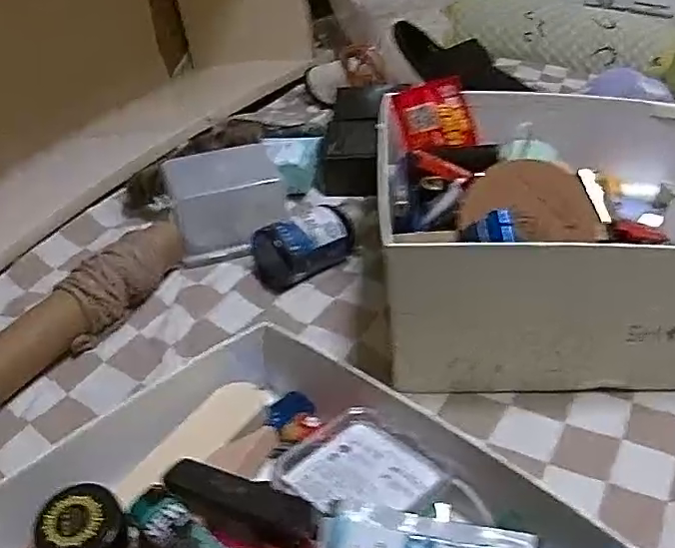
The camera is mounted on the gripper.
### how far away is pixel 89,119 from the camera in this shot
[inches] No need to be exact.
Depth: 33 inches.

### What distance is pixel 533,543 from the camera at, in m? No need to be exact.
It's 0.24 metres away.

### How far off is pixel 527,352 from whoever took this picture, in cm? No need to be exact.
Close to 36 centimetres.

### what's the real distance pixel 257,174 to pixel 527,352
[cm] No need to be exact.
roughly 26 centimetres

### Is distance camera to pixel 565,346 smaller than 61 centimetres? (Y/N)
Y.

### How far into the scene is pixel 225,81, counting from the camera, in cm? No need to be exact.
Roughly 89 centimetres.

